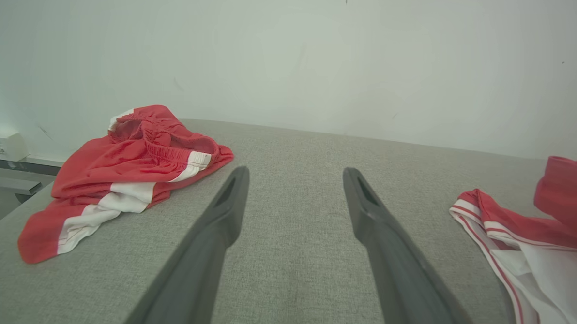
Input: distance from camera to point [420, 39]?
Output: 0.536 m
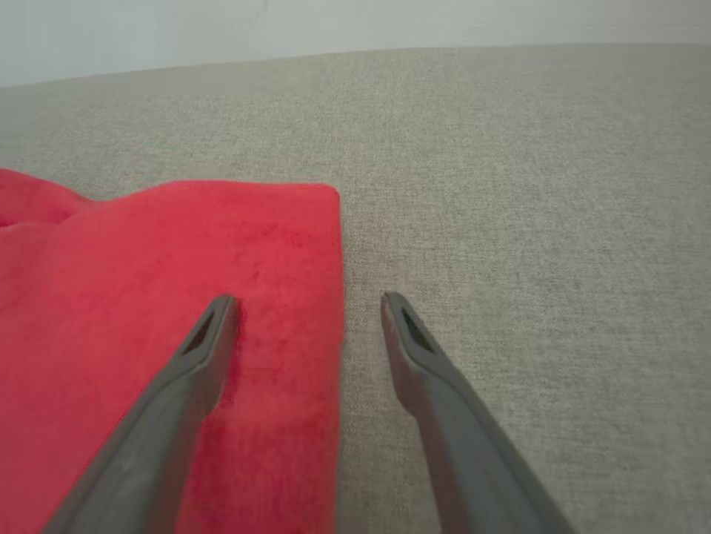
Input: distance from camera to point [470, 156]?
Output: 0.198 m
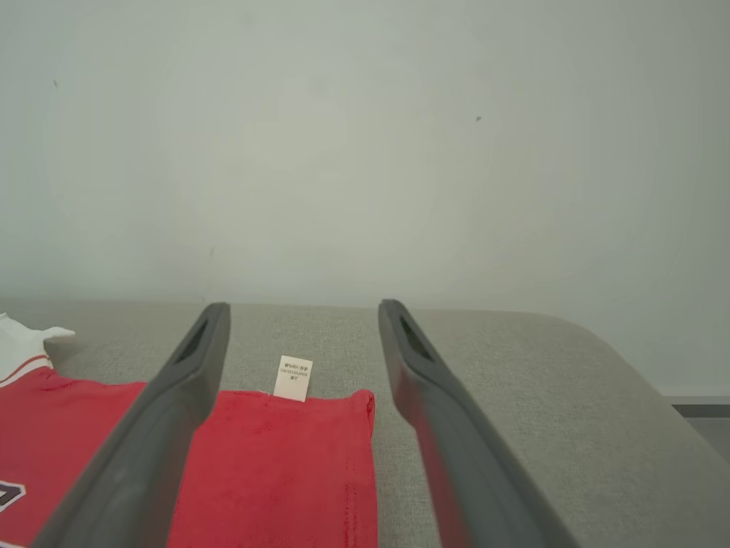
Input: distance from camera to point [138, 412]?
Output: 0.066 m
